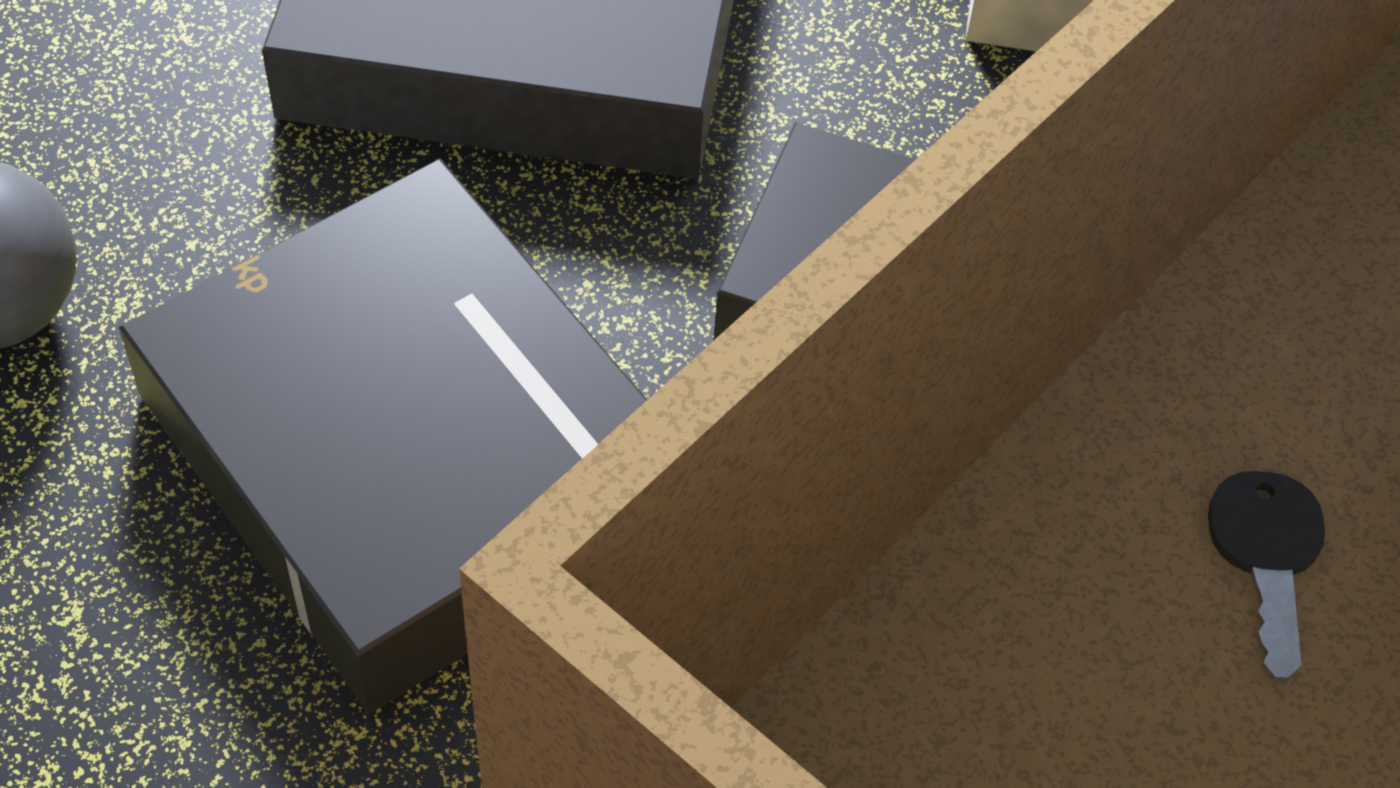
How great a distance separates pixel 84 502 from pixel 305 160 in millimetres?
98

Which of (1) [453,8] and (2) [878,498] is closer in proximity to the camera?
(2) [878,498]

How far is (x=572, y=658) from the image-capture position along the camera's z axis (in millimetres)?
298

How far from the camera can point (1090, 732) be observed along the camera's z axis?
42.4 centimetres

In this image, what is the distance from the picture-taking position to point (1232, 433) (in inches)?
18.25

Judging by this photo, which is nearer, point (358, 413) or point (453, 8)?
point (358, 413)

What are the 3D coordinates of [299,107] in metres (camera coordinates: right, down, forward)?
(-0.091, -0.065, 0.498)

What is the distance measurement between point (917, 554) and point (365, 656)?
0.115 meters

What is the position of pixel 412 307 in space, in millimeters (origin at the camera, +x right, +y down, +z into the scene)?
(-58, -18, 444)

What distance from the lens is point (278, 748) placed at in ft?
1.371

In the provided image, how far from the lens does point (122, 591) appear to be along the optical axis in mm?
435

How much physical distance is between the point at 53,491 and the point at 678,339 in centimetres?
13.4

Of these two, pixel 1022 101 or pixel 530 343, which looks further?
pixel 530 343

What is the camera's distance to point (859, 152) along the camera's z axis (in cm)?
45.5

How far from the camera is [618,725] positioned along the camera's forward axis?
300 millimetres

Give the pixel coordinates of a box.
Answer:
[379, 413]

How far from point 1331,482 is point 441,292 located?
0.622 ft

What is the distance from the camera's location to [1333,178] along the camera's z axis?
50.4cm
